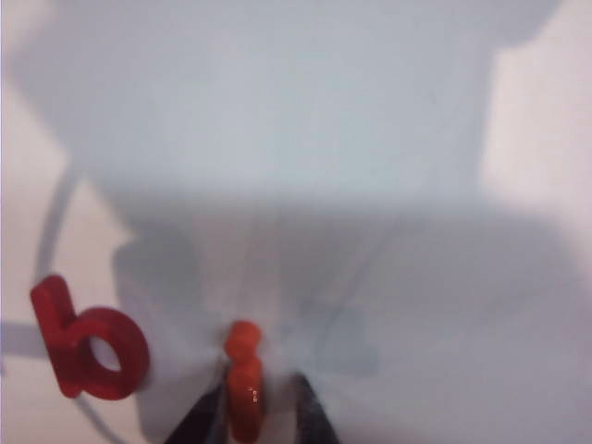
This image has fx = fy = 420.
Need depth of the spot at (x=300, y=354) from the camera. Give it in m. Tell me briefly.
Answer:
I'd estimate 0.096 metres.
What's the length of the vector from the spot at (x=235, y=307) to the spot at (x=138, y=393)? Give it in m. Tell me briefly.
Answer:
roughly 0.039 metres
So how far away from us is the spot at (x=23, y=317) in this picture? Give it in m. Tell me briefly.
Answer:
Maybe 0.103 metres.
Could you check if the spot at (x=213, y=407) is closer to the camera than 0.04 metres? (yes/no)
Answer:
no
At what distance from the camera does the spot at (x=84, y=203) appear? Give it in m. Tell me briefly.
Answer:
Its depth is about 0.089 metres.
